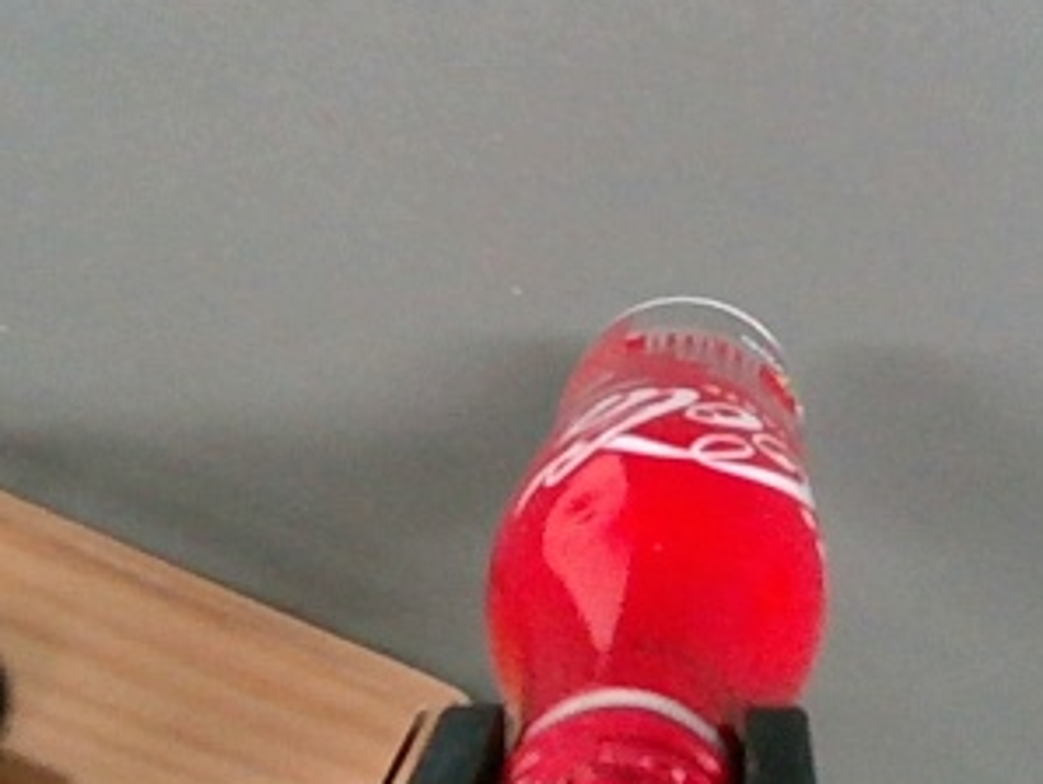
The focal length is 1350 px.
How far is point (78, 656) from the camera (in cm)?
36.0
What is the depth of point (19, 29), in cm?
39.2
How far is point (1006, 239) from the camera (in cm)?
39.7
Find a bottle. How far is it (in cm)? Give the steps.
Location: (659, 579)
Endpoints: (496, 660), (807, 670)
Apparent size = √((807 - 496)² + (670 - 660)²) = 311 px
True size ≈ 4.2 cm
Distance from the camera = focal length · true size / apparent size = 1350 · 4.2 / 311 = 18.2 cm
